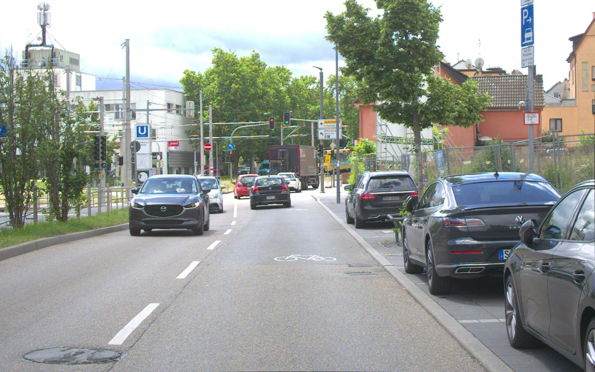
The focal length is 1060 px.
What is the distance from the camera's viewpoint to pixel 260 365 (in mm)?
8472

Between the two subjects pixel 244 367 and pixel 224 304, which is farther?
pixel 224 304

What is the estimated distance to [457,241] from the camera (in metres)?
11.7

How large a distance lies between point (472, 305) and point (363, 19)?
32.0ft

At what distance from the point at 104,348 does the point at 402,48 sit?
40.4 ft

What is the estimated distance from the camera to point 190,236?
2518 centimetres

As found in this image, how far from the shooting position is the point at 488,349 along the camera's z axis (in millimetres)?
9091

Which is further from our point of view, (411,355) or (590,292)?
(411,355)

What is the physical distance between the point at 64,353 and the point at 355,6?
12.7 meters

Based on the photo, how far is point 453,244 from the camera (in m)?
11.8

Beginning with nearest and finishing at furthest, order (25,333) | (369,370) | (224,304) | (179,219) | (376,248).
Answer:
(369,370) → (25,333) → (224,304) → (376,248) → (179,219)

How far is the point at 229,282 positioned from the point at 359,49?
7168mm

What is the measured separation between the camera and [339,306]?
12.2 metres

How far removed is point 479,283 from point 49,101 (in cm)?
1376

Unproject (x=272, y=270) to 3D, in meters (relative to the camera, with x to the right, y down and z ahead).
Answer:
(-0.36, 1.36, 16.39)

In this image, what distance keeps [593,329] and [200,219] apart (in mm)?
19934

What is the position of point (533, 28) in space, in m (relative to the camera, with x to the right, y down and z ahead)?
(3.72, -2.39, 16.61)

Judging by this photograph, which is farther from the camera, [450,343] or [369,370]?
[450,343]

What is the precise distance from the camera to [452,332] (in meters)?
10.1

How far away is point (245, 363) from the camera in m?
8.54

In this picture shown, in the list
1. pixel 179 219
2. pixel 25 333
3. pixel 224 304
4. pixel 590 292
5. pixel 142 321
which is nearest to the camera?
pixel 590 292

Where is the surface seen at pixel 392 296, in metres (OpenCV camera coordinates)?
(1.19, 1.39, 13.06)

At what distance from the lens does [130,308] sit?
11.8 m
